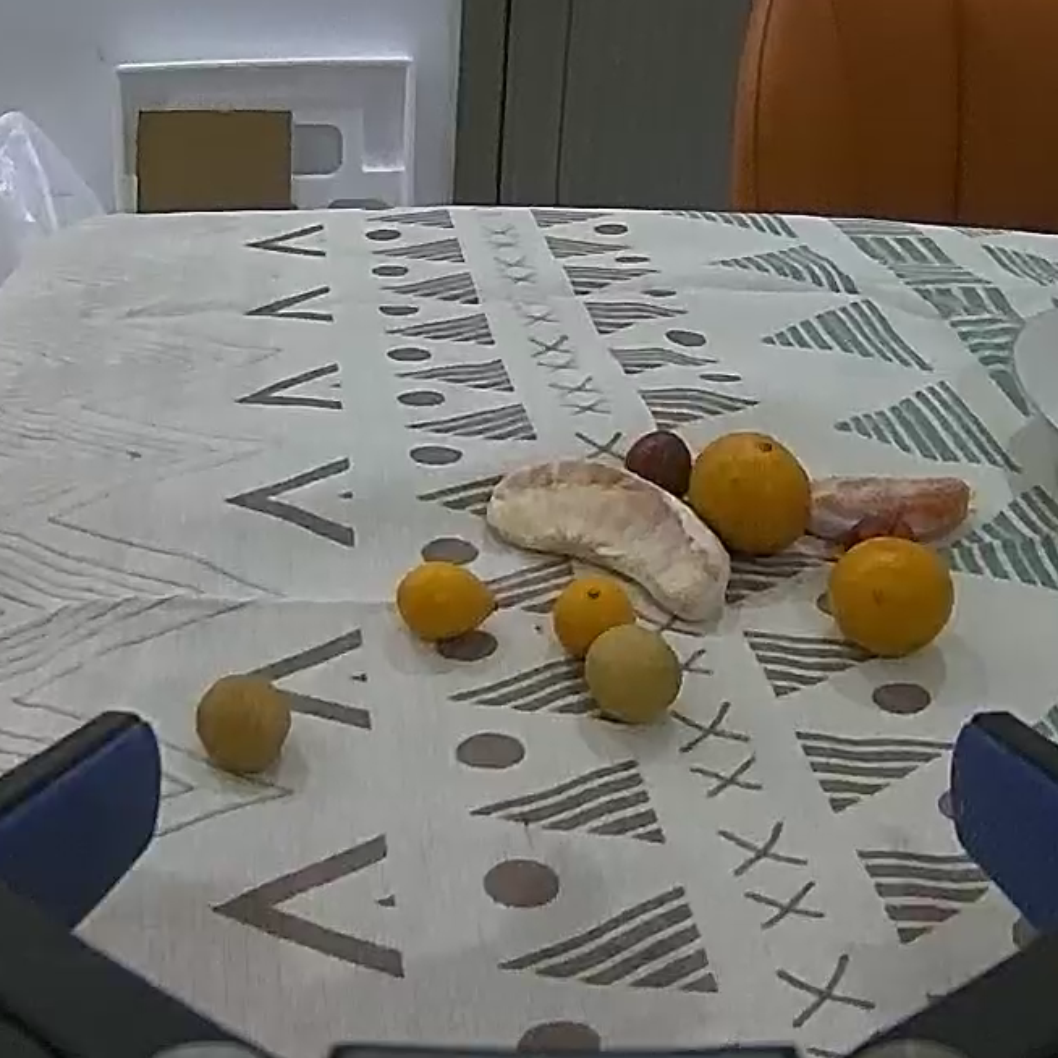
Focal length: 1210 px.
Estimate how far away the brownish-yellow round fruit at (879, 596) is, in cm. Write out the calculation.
Real size ≈ 4.0 cm
Edges: (827, 596), (953, 596)
Size in the image = 953 - 827 = 126 px
Distance = focal length · real size / size in the image = 1210 · 4.0 / 126 = 38.4 cm
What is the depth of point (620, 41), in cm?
181.9
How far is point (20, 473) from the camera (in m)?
0.41
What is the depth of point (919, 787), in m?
0.32
